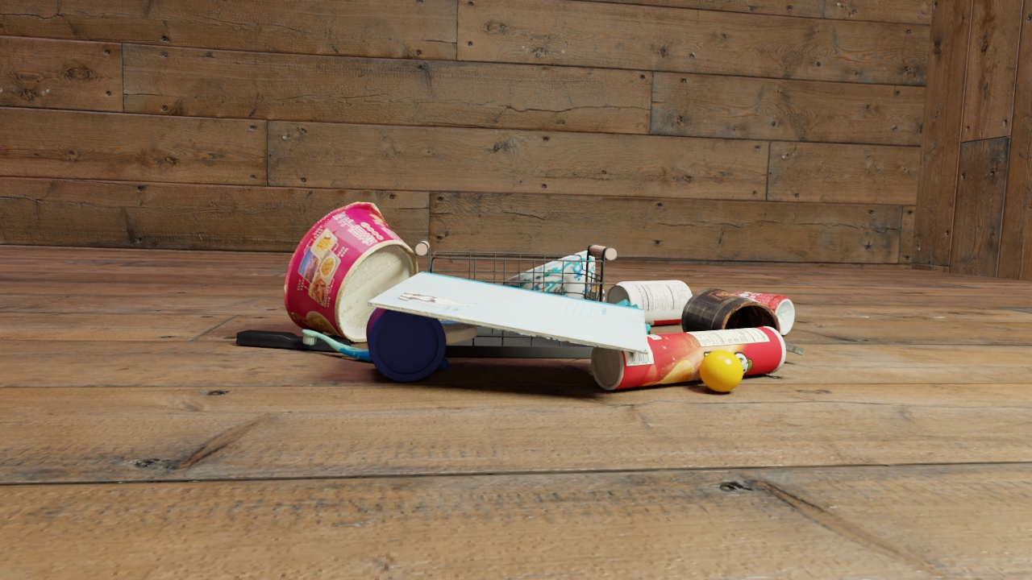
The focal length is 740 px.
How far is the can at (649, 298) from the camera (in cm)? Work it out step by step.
Opposite edges: (605, 297), (692, 295)
True size: about 13.6 cm
Size in pixels = sqrt((692 - 605)^2 + (297 - 295)^2) = 87 px
Distance = focal length * true size / size in pixels = 740 * 13.6 / 87 = 115.7 cm
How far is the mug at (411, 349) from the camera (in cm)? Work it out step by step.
Opposite edges: (367, 343), (447, 343)
True size: about 8.2 cm
Size in pixels = 447 - 367 = 80 px
Distance = focal length * true size / size in pixels = 740 * 8.2 / 80 = 75.8 cm
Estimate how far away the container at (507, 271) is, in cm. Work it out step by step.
Opposite edges: (417, 249), (616, 256)
True size: about 25.0 cm
Size in pixels = sqrt((616 - 417)^2 + (256 - 249)^2) = 199 px
Distance = focal length * true size / size in pixels = 740 * 25.0 / 199 = 93.0 cm
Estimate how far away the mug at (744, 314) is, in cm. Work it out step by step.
Opposite edges: (683, 309), (794, 314)
True size: about 13.4 cm
Size in pixels = sqrt((794 - 683)^2 + (314 - 309)^2) = 111 px
Distance = focal length * true size / size in pixels = 740 * 13.4 / 111 = 89.3 cm
